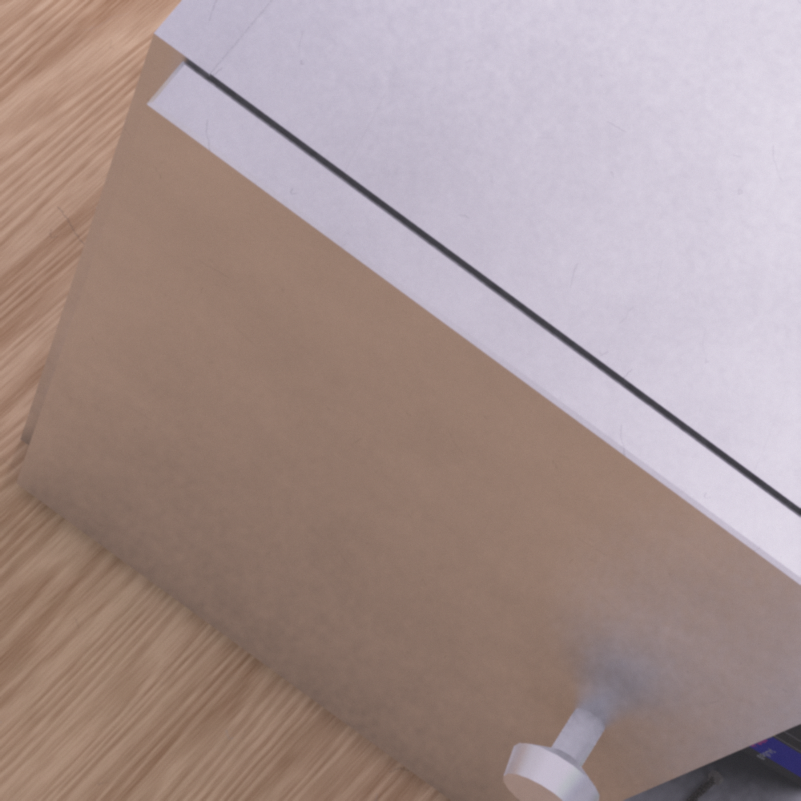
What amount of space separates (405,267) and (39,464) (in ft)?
0.890

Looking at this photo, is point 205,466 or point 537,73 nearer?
point 537,73

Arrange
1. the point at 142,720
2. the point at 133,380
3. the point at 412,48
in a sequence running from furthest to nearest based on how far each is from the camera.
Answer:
1. the point at 142,720
2. the point at 133,380
3. the point at 412,48

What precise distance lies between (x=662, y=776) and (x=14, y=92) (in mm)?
355

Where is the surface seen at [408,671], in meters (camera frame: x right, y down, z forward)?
(0.002, 0.084, 0.680)

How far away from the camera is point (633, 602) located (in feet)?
1.791

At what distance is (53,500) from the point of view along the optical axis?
0.746 metres

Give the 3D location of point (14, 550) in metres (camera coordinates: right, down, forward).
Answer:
(-0.132, 0.051, 0.750)

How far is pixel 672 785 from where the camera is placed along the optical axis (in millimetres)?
769

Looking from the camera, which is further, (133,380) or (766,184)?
(133,380)

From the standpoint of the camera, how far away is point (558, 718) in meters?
0.638

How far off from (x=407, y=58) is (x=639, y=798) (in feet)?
1.141

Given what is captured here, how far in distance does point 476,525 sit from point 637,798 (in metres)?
0.236

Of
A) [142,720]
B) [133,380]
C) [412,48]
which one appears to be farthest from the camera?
[142,720]

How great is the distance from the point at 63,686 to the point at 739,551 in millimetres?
318

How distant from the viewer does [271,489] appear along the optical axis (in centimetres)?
62.4

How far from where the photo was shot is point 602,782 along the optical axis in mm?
660

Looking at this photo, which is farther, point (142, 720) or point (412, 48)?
point (142, 720)

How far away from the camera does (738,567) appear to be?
0.499m

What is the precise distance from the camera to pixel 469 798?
745 millimetres

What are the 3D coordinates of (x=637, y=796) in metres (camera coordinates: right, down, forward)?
(0.082, 0.138, 0.764)

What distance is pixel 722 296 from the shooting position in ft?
1.659
